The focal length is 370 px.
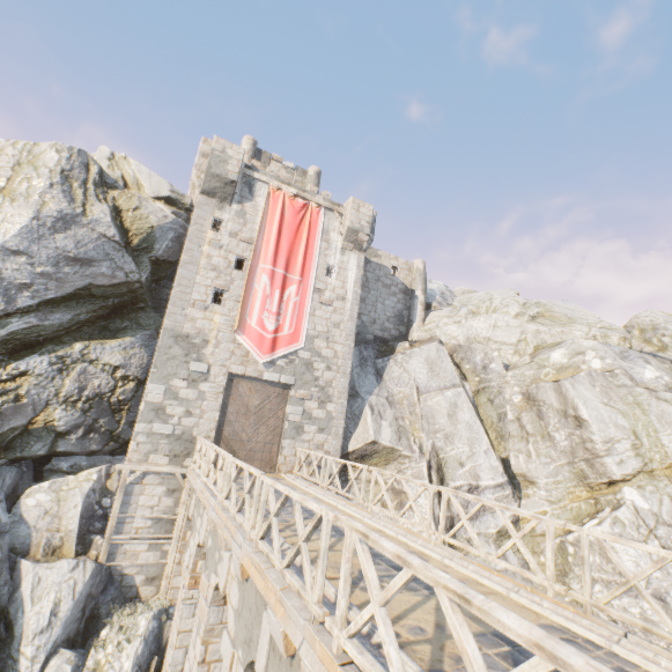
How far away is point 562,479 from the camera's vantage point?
1748 centimetres

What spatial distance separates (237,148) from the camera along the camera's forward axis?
57.9ft

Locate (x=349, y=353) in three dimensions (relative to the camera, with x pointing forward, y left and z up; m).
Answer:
(19.24, -0.73, -0.87)

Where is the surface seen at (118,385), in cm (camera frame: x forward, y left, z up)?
(1565, 905, -204)

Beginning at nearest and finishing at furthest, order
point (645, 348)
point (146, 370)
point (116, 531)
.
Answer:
point (116, 531) < point (146, 370) < point (645, 348)

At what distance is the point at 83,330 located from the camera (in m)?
15.5

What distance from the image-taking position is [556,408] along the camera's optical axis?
19080 millimetres

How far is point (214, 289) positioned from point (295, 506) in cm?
1309

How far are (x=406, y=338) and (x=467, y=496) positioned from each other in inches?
675

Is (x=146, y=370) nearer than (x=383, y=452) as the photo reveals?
Yes

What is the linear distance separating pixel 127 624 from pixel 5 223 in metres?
14.5

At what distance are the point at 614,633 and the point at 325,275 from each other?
1662cm

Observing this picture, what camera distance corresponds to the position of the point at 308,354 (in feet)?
59.8

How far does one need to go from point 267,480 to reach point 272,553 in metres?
1.16

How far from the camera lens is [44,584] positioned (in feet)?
38.8

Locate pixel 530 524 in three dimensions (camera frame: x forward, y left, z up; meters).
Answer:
(6.66, -3.46, -3.34)

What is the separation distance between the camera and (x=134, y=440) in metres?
14.4

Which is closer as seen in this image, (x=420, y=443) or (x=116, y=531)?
(x=116, y=531)

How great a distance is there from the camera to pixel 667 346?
2005cm

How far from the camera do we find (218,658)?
350 inches

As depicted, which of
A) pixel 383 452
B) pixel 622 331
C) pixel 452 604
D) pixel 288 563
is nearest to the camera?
pixel 452 604

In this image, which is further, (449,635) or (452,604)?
(449,635)

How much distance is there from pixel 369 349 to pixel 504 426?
8726 mm
